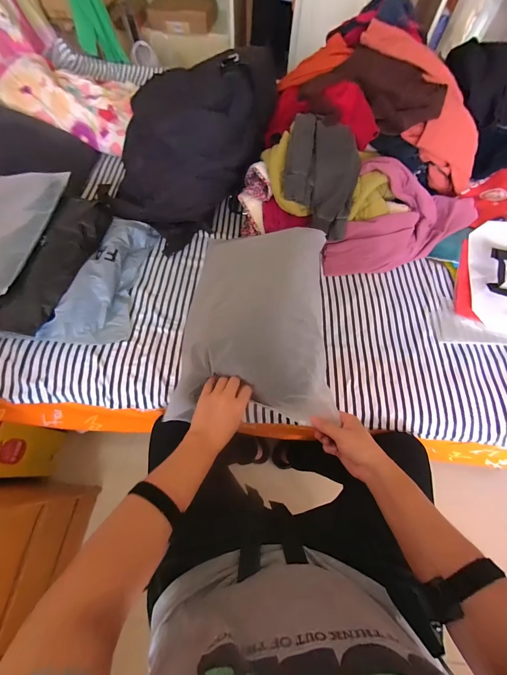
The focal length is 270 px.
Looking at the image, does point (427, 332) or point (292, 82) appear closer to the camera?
point (427, 332)

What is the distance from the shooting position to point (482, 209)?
2.837ft

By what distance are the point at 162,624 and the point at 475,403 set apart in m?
0.743

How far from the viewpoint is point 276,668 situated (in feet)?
0.761

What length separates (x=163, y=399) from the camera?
0.639 m

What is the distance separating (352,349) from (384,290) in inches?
8.80

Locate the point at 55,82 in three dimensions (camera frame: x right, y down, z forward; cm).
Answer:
(-69.3, -89.2, 95.9)

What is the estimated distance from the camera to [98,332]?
26.83 inches

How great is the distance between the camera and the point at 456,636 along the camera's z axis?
1.015 ft

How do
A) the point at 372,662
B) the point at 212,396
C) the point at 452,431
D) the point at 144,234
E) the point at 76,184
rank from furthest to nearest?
the point at 76,184, the point at 144,234, the point at 452,431, the point at 212,396, the point at 372,662

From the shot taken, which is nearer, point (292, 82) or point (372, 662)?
point (372, 662)

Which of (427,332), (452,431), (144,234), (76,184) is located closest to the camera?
(452,431)

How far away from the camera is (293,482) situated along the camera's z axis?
1043 mm

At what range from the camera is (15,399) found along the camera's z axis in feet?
2.058

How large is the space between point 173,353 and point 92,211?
439mm

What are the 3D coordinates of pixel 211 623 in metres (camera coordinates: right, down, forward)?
(-0.045, 0.305, 0.292)

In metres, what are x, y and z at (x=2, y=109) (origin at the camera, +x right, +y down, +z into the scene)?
(-0.826, -0.749, 0.901)

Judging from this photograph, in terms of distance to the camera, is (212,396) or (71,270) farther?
(71,270)

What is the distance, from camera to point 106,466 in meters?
1.065

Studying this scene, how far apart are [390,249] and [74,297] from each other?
2.774 ft

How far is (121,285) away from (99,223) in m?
0.173

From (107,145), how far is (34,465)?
43.24 inches

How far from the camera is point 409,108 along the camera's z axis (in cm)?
75.3
